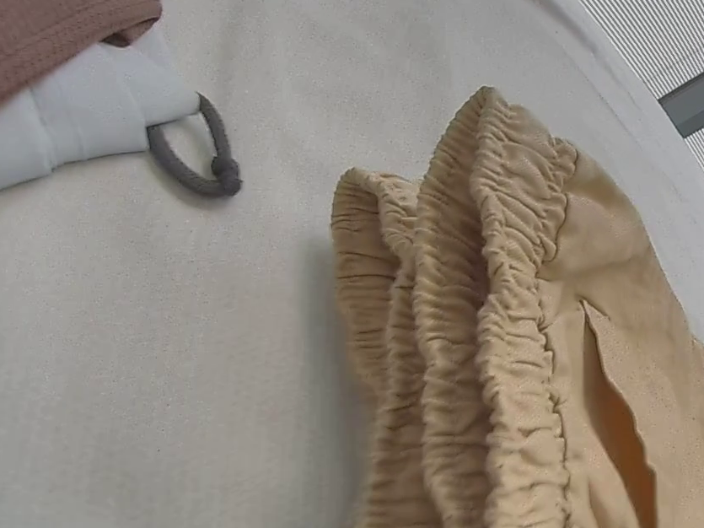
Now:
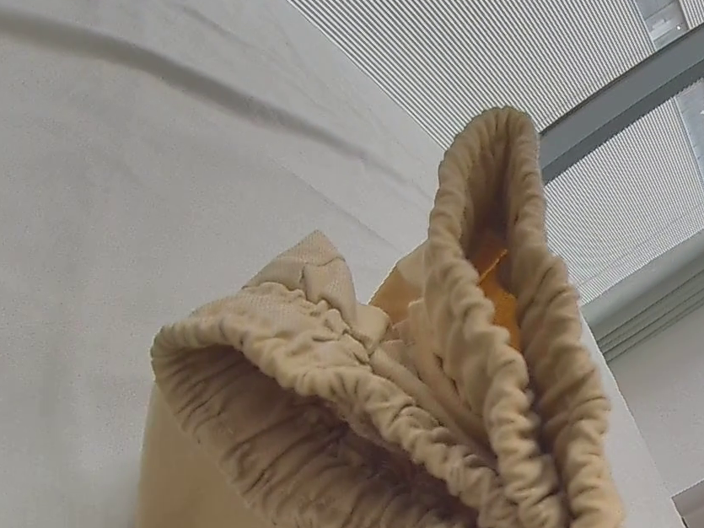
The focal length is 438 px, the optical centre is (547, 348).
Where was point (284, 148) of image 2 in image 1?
[546, 25]
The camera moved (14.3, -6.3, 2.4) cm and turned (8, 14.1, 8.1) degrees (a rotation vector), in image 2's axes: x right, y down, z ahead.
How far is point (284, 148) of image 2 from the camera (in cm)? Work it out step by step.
In image 1: (546, 25)
Lens distortion: too large to triangulate
Depth by eye ≈ 42.7 cm
